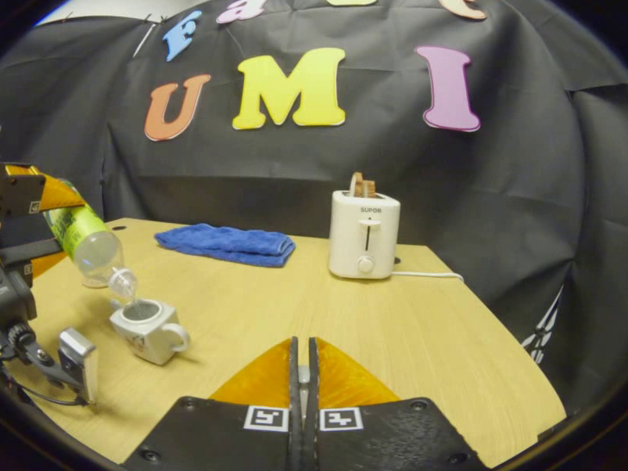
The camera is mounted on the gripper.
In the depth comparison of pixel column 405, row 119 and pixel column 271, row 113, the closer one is pixel column 405, row 119.
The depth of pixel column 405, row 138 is 56.0 centimeters.
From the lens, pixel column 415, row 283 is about 44.7 centimeters away.
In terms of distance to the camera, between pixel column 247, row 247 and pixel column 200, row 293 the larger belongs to pixel column 247, row 247.
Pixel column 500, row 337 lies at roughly 24.6 centimeters from the camera.
